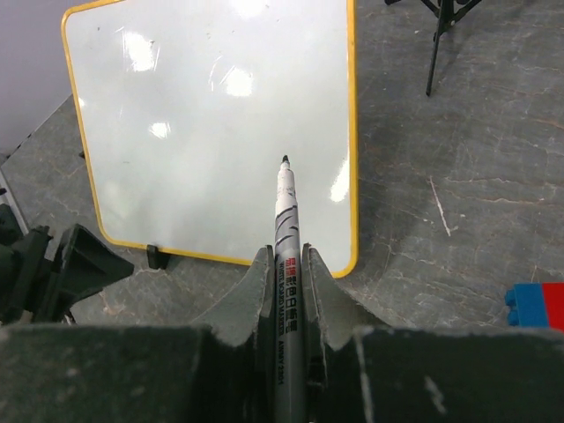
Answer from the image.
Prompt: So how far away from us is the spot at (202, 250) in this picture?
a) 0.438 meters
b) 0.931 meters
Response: a)

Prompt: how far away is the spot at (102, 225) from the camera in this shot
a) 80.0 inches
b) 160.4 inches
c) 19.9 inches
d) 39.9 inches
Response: c)

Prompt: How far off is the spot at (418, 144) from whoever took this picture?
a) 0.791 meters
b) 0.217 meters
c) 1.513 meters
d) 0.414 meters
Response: d)

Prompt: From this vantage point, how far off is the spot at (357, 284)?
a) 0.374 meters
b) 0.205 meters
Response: a)

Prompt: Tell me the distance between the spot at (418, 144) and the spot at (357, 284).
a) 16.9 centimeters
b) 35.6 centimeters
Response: a)

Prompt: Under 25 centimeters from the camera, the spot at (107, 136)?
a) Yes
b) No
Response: b)

